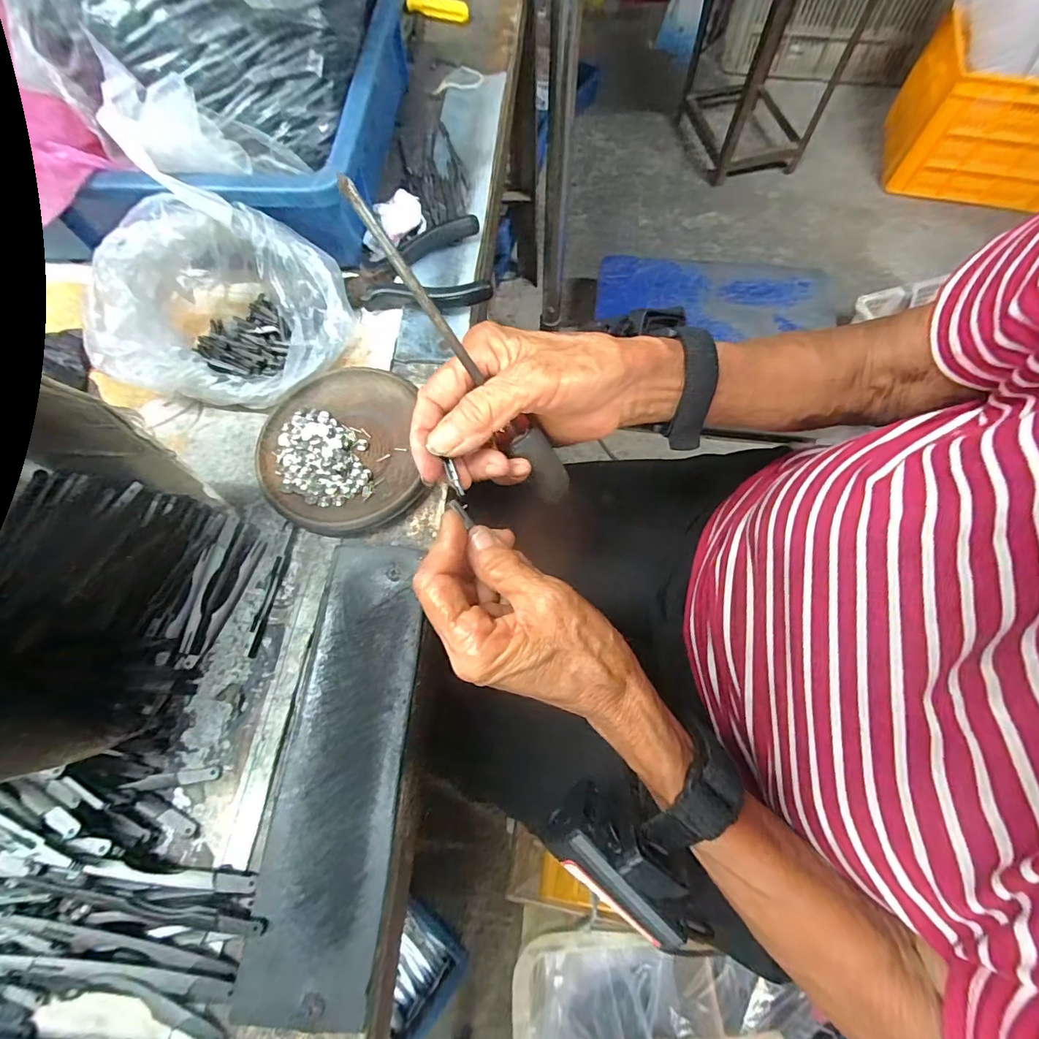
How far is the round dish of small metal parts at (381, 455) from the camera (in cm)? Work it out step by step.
Opposite edges: (257, 478), (420, 478)
Physical size ≈ 10.5 cm
Size in pixels = 420 - 257 = 163 px
Focal length ≈ 480 px
Distance = focal length × physical size / size in pixels = 480 × 10.5 / 163 = 30.9 cm
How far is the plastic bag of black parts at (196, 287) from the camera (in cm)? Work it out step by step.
Opposite edges: (85, 317), (355, 317)
Physical size ≈ 17.4 cm
Size in pixels = 355 - 85 = 270 px
Distance = focal length × physical size / size in pixels = 480 × 17.4 / 270 = 30.9 cm
